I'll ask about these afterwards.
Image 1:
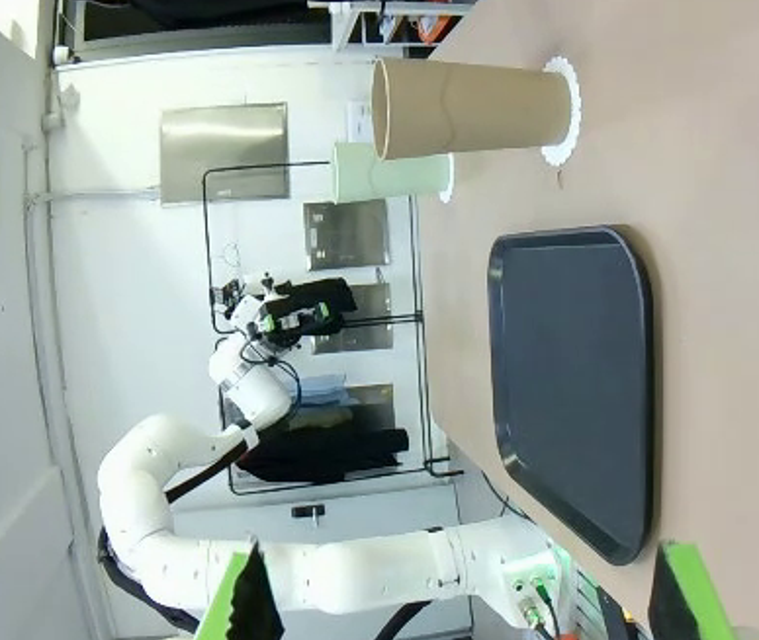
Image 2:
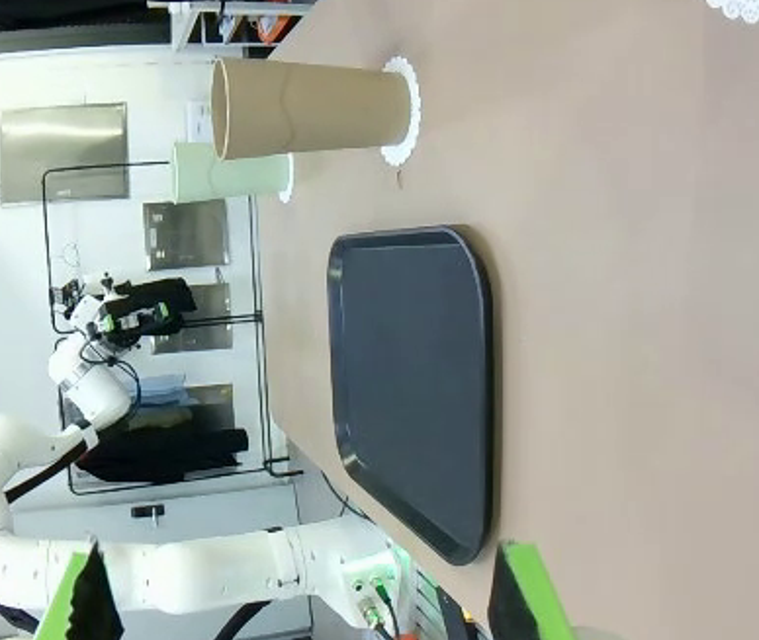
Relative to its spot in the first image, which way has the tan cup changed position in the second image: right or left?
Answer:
Left
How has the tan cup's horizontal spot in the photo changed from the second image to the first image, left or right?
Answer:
Right
